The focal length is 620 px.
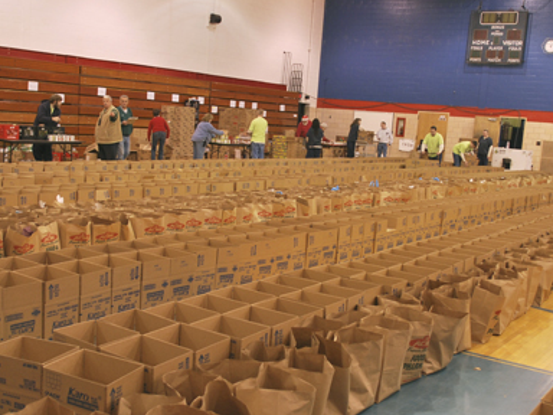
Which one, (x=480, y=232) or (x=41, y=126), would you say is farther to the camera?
(x=41, y=126)

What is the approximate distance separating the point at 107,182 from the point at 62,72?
28.5 feet

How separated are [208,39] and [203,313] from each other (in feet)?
57.7

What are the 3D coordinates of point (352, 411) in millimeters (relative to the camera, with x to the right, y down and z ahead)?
(419, 1132, 3413)

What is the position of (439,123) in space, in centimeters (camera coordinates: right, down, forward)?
(618, -317, 2372)

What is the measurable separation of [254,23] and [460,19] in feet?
25.8

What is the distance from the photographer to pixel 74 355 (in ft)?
9.04

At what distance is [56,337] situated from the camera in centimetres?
296

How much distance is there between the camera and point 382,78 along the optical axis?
2536 centimetres

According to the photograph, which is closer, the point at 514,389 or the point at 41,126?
the point at 514,389

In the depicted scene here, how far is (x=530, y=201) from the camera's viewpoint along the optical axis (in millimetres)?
11567

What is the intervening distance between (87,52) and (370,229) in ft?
38.8

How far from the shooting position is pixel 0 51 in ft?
47.5

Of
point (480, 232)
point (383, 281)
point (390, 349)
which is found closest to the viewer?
point (390, 349)

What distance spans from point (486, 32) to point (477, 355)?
20.9 meters

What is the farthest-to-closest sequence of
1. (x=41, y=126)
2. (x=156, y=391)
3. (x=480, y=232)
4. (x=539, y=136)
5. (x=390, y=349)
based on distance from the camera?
(x=539, y=136), (x=41, y=126), (x=480, y=232), (x=390, y=349), (x=156, y=391)

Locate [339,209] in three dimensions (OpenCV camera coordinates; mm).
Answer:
(888, 35, 8846)

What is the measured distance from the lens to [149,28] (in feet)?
59.2

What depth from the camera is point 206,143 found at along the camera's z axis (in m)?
16.2

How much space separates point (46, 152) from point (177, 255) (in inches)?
333

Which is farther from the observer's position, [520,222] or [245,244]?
[520,222]

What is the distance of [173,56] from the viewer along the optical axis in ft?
61.9

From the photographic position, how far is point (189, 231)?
622cm
